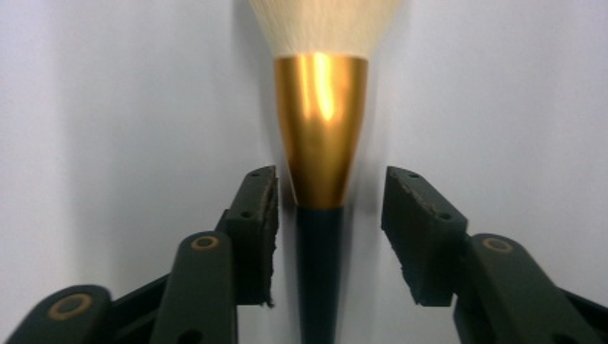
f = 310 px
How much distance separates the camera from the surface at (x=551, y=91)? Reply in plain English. The depth of the surface at (x=551, y=91) is 11.3 cm.
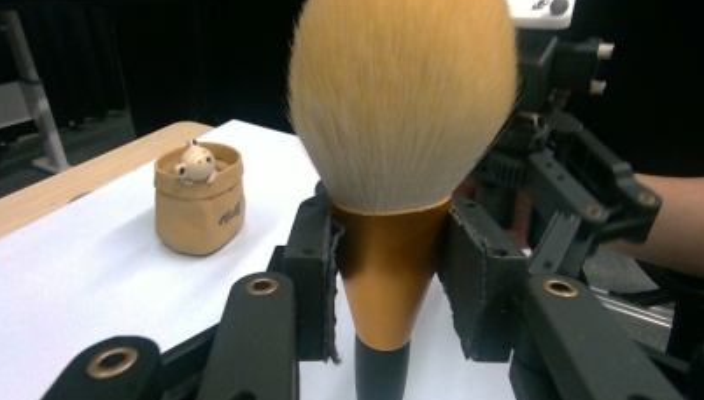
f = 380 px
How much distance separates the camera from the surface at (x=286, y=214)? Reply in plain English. The depth of the surface at (x=286, y=214) is 41.2 cm.
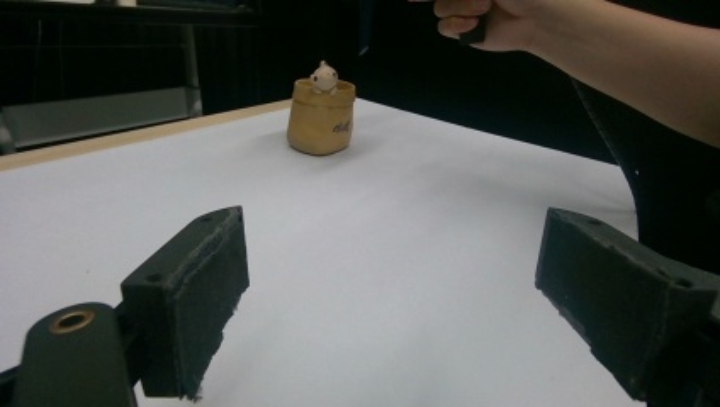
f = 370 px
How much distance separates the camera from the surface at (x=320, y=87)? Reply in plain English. The depth of the surface at (x=320, y=87) is 40.3 cm.
